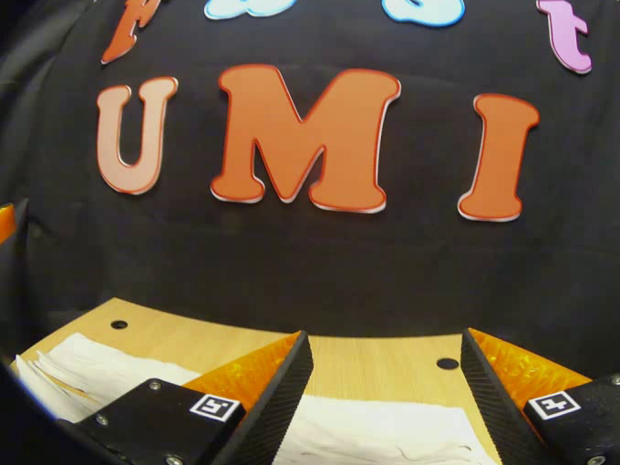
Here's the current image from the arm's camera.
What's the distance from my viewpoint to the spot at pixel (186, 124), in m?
roughly 0.538 m
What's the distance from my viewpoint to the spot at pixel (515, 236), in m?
roughly 0.545 m
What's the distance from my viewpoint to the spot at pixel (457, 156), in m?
roughly 0.502 m
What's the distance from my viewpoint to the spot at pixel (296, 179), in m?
roughly 0.543 m
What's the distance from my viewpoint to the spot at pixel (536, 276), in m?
roughly 0.572 m
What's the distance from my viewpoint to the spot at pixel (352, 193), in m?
roughly 0.539 m
